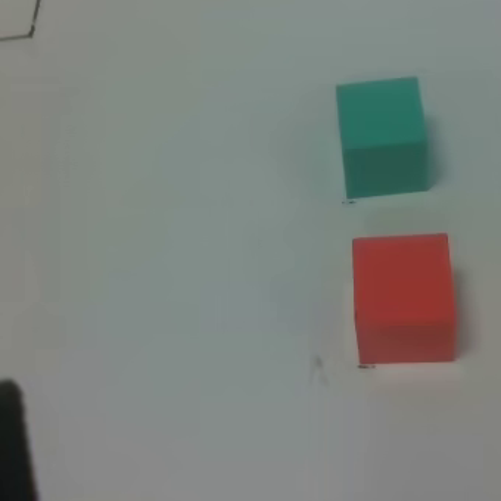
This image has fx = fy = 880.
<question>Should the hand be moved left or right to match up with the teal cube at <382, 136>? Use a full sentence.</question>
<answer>Relative to my fingers, the teal cube at <382, 136> is on my right.</answer>
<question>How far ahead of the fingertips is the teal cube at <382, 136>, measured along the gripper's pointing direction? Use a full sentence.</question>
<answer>The along-axis distance from the fingertips to the teal cube at <382, 136> works out to 27.4 cm.</answer>
